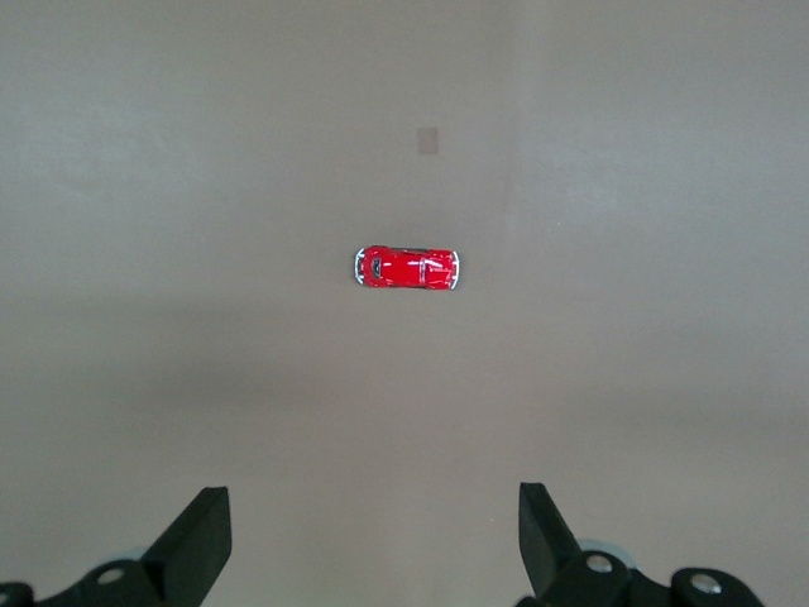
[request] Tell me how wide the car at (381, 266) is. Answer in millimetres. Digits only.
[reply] 44
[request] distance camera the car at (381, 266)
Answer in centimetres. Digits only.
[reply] 54.2
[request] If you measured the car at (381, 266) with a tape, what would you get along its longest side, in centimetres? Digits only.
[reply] 11.8
